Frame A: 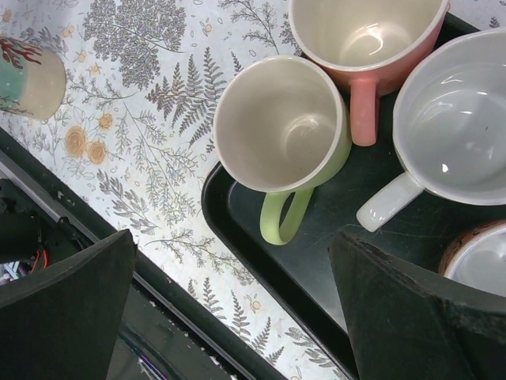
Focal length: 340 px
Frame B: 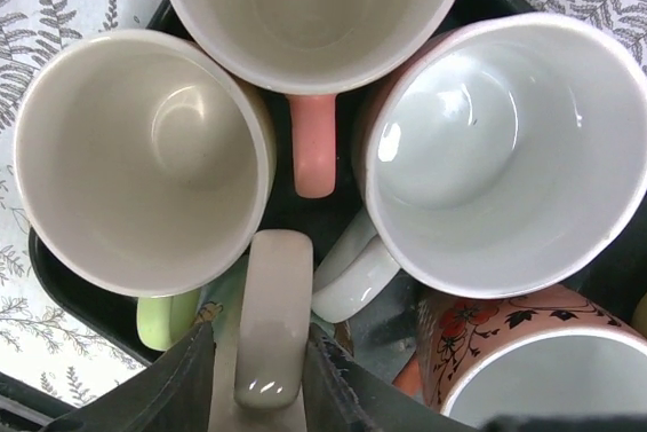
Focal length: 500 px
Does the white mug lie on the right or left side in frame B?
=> left
